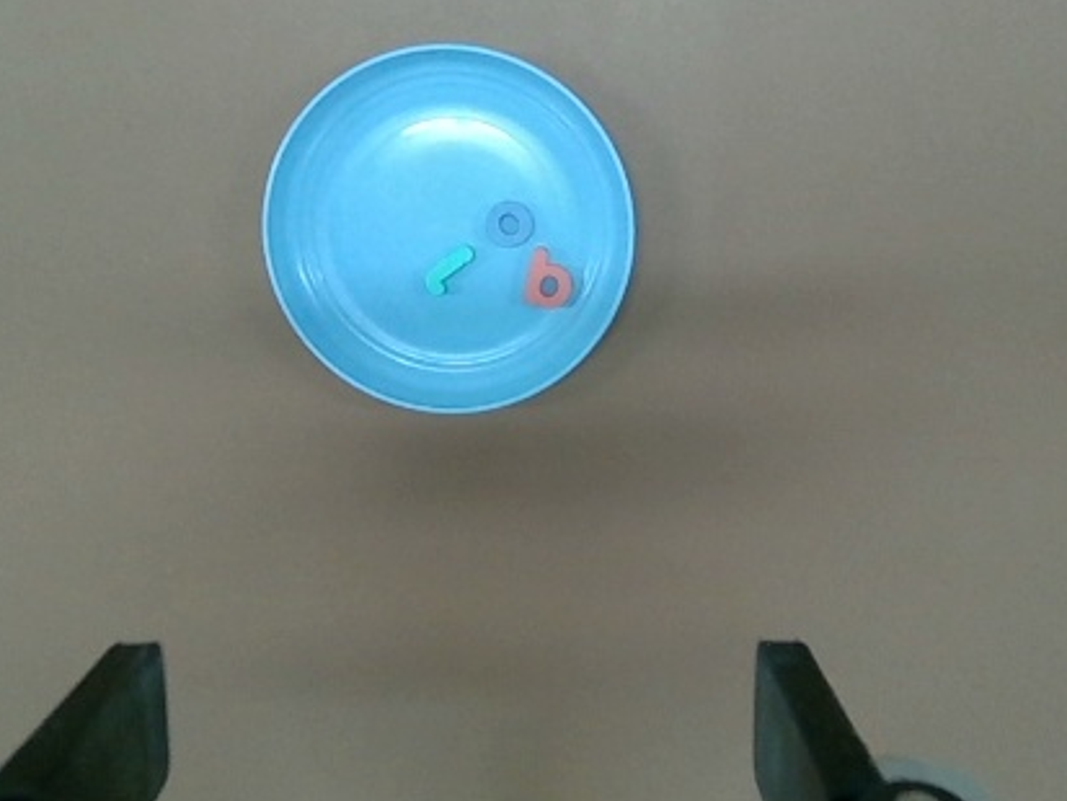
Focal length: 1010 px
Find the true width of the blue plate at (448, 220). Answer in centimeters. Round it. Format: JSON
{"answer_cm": 20}

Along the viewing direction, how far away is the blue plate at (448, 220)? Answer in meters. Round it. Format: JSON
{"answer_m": 0.55}

